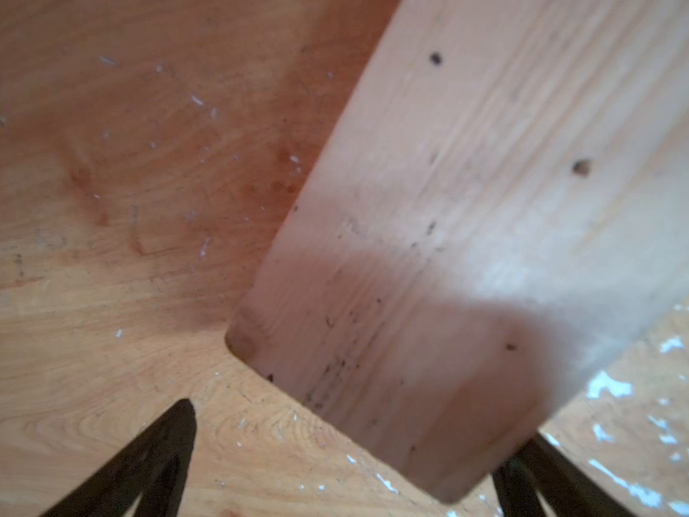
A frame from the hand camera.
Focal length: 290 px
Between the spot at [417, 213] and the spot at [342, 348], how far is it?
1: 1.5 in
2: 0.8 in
1: 1.5 in
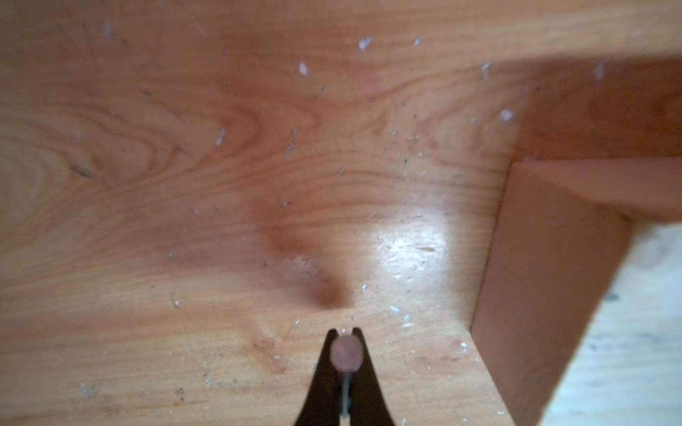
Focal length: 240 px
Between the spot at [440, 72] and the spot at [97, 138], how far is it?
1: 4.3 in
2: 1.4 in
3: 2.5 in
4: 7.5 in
1: 4.3 in
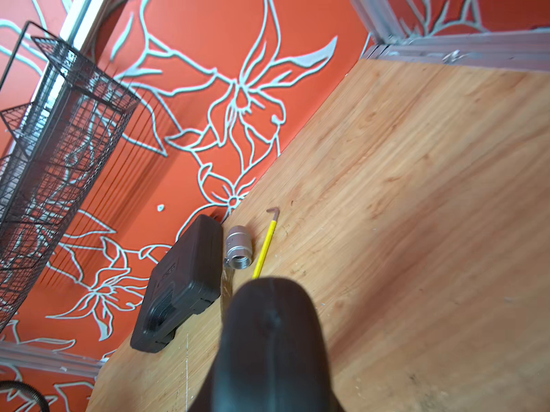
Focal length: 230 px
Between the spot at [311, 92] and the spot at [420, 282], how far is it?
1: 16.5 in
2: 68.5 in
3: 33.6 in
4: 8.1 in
1: 16.5 in
